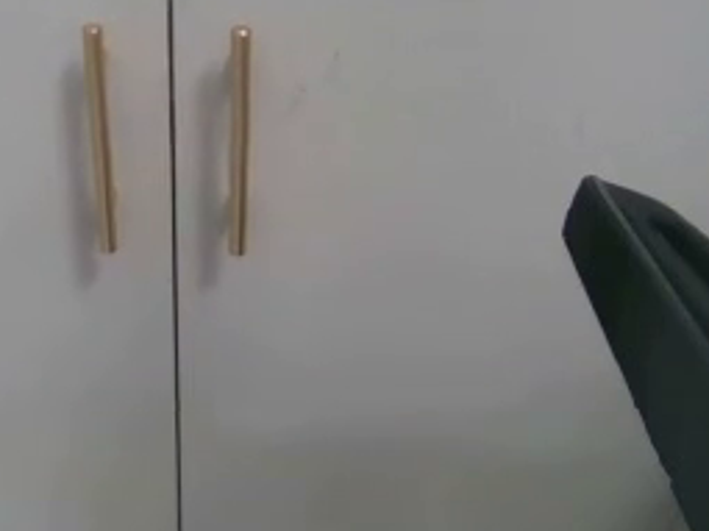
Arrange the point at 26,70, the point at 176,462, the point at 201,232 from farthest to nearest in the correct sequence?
the point at 176,462 > the point at 201,232 > the point at 26,70

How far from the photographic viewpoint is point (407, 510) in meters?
0.726

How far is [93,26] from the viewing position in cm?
43.5

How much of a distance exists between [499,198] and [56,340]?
0.969 feet

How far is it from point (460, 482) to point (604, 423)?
0.364ft

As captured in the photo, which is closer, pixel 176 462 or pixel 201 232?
pixel 201 232

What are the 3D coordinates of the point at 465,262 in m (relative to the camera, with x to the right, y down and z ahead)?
(0.065, -0.002, 0.589)

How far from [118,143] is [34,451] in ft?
0.892

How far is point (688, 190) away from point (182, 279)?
0.304 metres

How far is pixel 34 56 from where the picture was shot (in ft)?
1.532

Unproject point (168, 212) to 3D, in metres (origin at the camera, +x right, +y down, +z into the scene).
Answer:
(-0.113, -0.032, 0.537)

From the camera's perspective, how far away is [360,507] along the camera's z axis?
0.719m

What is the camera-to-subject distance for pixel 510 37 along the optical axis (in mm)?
500

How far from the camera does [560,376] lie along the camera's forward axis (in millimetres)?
657

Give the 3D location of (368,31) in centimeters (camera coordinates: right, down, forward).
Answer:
(0.5, -12.3, 48.7)

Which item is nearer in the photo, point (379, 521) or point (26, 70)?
point (26, 70)

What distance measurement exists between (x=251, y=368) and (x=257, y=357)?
11mm

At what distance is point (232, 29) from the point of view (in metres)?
0.475

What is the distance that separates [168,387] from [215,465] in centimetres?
8.6

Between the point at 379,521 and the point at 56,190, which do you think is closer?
the point at 56,190

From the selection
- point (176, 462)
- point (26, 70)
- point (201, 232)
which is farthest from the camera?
point (176, 462)

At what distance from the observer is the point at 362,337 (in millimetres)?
615

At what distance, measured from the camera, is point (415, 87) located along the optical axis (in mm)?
510
